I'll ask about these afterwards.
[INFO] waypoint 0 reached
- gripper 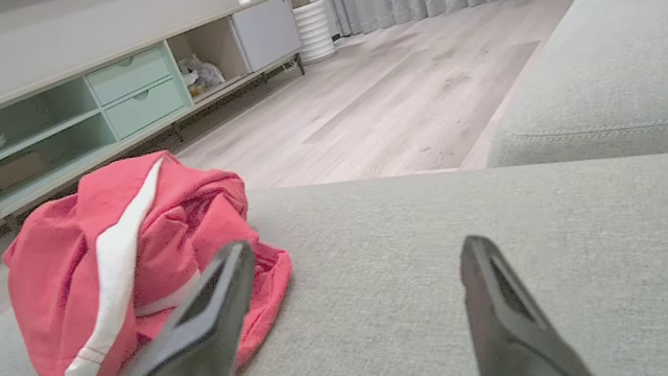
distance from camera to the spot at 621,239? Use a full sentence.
The spot at 621,239 appears at a camera distance of 0.270 metres.
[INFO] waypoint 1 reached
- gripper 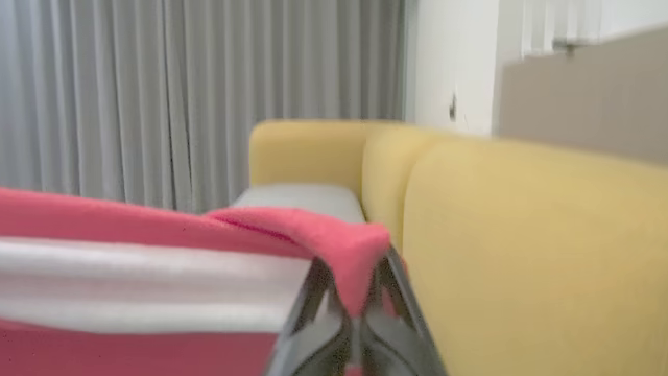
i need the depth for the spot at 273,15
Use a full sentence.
The spot at 273,15 appears at a camera distance of 3.434 metres.
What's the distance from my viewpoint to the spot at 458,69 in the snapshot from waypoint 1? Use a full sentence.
The depth of the spot at 458,69 in the snapshot from waypoint 1 is 2.070 metres.
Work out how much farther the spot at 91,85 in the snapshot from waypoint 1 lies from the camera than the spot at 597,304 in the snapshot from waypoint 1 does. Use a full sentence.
The spot at 91,85 in the snapshot from waypoint 1 sits deeper in the scene than the spot at 597,304 in the snapshot from waypoint 1, by 3.016 metres.
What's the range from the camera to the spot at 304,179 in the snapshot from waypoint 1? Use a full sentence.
From the look of it, the spot at 304,179 in the snapshot from waypoint 1 is 2.704 metres from the camera.
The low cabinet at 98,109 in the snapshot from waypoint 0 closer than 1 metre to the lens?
no
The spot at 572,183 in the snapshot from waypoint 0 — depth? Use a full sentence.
Along the camera's viewing axis, the spot at 572,183 in the snapshot from waypoint 0 is 0.354 metres out.
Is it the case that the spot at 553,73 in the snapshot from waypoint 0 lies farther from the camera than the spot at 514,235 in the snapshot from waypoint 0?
yes
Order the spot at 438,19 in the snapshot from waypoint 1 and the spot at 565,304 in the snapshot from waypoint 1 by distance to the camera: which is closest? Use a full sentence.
The nearer to the camera, of the spot at 438,19 in the snapshot from waypoint 1 and the spot at 565,304 in the snapshot from waypoint 1, is the spot at 565,304 in the snapshot from waypoint 1.
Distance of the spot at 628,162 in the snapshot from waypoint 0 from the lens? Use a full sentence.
The scene depth at the spot at 628,162 in the snapshot from waypoint 0 is 0.366 metres.
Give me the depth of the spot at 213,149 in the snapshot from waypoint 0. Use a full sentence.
The depth of the spot at 213,149 in the snapshot from waypoint 0 is 2.299 metres.
